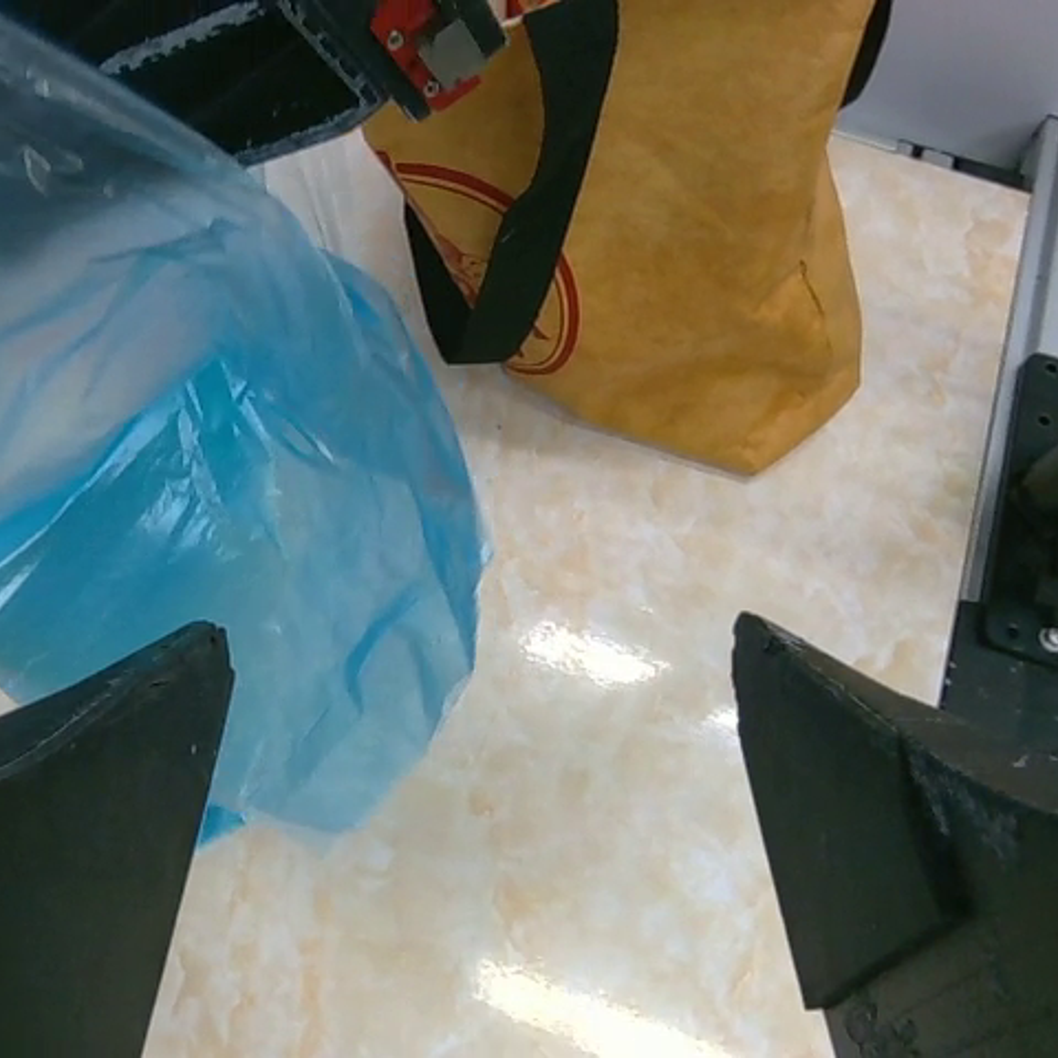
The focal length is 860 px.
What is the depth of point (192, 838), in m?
0.131
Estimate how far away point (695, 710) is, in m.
0.451
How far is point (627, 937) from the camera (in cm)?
40.8
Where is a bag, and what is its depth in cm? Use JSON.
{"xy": [627, 232], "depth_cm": 38.3}
